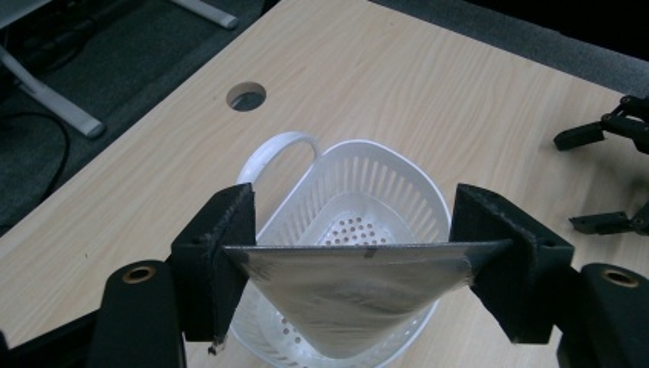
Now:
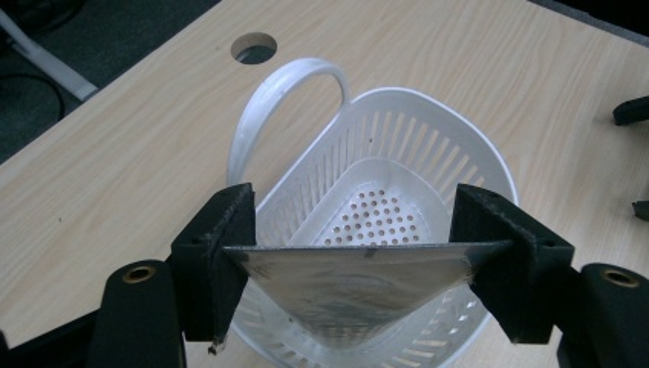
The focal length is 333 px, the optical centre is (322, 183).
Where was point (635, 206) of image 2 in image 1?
[572, 221]
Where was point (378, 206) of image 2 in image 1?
[356, 231]
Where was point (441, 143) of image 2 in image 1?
[399, 181]
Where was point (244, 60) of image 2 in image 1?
[237, 106]
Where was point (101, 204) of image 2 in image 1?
[121, 240]
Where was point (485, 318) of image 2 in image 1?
[425, 321]
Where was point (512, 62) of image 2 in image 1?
[470, 98]
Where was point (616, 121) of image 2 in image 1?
[558, 147]
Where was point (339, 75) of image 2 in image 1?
[311, 141]
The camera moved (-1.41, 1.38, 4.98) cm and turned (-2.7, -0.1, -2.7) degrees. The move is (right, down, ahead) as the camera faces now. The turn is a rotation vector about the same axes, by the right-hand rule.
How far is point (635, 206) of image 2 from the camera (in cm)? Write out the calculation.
In image 1: (572, 221)
Lens distortion: small
Without the rotation = (572, 221) rotated by (2.7, 0.1, 2.7) degrees = (570, 217)
Shift in x = 570 - 635 = -65 px
Pixels from centre = 570 - 322 = 248 px
Depth = (focal length · move right - pixels from centre · move ahead) / shift = (333 · (-1.41) - 248 · 4.98) / (-65) = (-469.53 - 1235.04) / (-65) = -1704.57 / (-65) = 26.2 cm
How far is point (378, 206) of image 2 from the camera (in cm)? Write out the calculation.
In image 1: (356, 231)
Lens distortion: small
Without the rotation = (356, 231) rotated by (2.7, 0.1, 2.7) degrees = (354, 217)
Shift in x = 354 - 378 = -24 px
Pixels from centre = 354 - 322 = 32 px
Depth = (focal length · move right - pixels from centre · move ahead) / shift = (333 · (-1.41) - 32 · 4.98) / (-24) = (-469.53 - 159.36) / (-24) = -628.89 / (-24) = 26.2 cm
